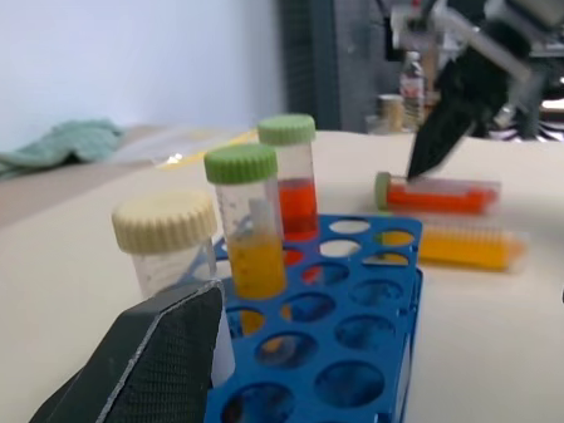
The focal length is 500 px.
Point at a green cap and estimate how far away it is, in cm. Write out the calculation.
Pixel: (245, 163)
Edges: (205, 169), (276, 159)
Size in pixels = √((276 − 205)² + (169 − 159)²) = 72 px
Physical size ≈ 3.2 cm
Depth = focal length × physical size / size in pixels = 500 × 3.2 / 72 = 22.2 cm
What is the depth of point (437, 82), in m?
0.391
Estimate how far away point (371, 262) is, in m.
0.282
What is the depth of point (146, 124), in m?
0.883
